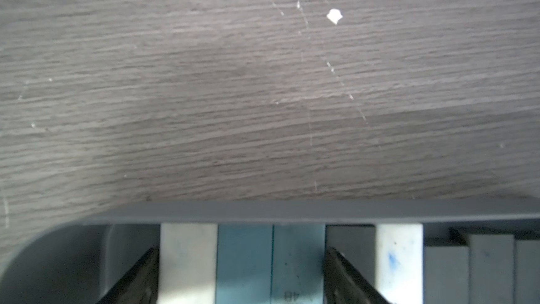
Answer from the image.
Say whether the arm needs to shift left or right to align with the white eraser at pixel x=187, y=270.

left

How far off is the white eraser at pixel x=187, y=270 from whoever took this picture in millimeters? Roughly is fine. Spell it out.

eighty-two millimetres

